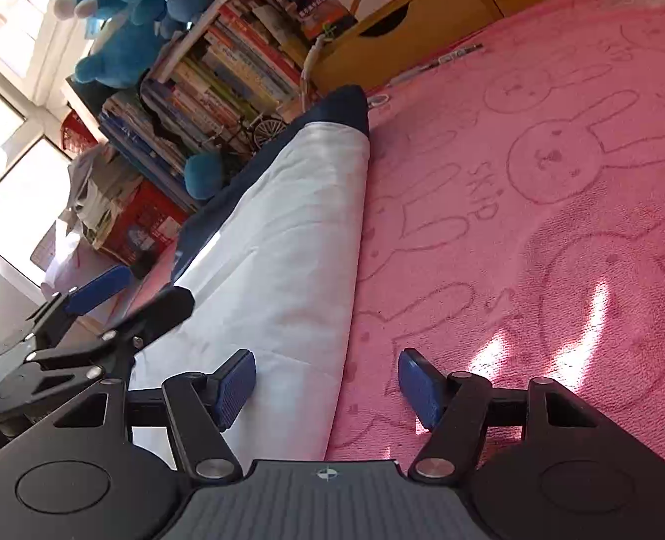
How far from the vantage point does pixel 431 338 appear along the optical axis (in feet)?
0.540

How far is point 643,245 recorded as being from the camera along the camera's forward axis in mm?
111

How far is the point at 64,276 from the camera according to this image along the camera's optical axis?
752 millimetres

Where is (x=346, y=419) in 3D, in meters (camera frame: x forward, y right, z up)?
(0.168, 0.007, -0.071)

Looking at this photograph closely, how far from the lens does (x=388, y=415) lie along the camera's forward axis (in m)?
0.154

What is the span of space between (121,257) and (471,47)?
0.872m

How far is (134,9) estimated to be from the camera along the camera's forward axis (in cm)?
42.2

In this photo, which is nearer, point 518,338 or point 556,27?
point 518,338

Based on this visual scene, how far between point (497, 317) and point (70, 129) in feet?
2.644

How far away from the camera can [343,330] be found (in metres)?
0.198

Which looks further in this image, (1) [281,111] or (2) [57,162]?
(2) [57,162]

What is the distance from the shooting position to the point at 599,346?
0.107 meters

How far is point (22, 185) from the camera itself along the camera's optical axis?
747 millimetres

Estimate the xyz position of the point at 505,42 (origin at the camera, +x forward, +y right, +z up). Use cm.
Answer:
(29.2, 17.2, 22.5)

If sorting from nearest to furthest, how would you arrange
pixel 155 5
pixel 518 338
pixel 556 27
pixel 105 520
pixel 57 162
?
pixel 105 520 → pixel 518 338 → pixel 556 27 → pixel 155 5 → pixel 57 162

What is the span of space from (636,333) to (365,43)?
0.424m

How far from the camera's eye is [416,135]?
0.299 metres

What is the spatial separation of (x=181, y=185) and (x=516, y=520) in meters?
0.702

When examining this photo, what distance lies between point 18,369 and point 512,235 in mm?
271

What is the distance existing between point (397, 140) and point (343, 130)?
0.056 m

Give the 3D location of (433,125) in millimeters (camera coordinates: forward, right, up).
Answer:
(289, 84, 121)

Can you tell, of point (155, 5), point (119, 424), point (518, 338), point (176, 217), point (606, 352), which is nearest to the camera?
point (119, 424)

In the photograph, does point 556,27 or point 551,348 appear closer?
point 551,348
